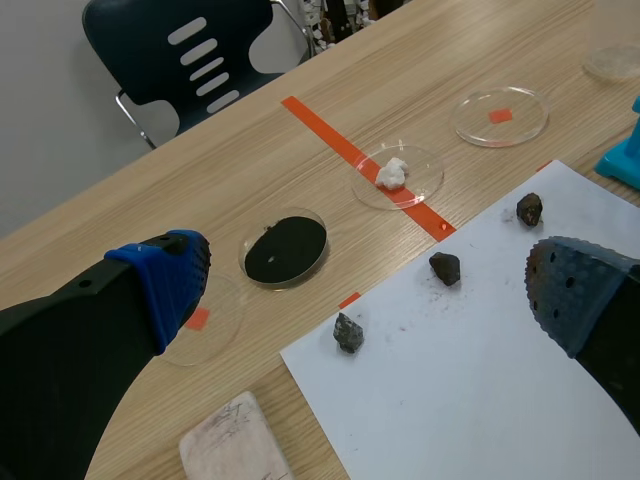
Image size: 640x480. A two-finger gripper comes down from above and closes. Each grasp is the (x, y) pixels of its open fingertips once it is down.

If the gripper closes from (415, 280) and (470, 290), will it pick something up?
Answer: No

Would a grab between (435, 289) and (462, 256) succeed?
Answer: Yes

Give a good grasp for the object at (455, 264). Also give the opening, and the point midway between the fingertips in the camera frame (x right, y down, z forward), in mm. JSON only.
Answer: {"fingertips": [[428, 287], [463, 254]], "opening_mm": 41, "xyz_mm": [99, 19, 316]}

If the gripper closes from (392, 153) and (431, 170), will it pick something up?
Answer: No

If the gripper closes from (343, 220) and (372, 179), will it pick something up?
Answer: No

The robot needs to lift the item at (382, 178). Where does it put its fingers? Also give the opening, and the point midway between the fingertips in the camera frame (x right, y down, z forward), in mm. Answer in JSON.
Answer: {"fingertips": [[369, 172], [419, 182]], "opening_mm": 55, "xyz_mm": [70, -70, 394]}

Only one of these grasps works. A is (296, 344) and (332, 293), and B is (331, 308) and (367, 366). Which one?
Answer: B

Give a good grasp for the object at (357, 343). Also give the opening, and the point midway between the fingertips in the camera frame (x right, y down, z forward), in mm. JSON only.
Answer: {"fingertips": [[325, 349], [373, 324]], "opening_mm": 42, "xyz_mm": [20, 69, 304]}

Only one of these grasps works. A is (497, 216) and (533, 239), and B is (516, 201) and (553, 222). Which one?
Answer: B

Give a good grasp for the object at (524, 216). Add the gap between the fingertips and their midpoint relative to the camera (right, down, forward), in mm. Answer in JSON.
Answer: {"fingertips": [[502, 210], [555, 217]], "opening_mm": 41, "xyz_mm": [170, -28, 327]}

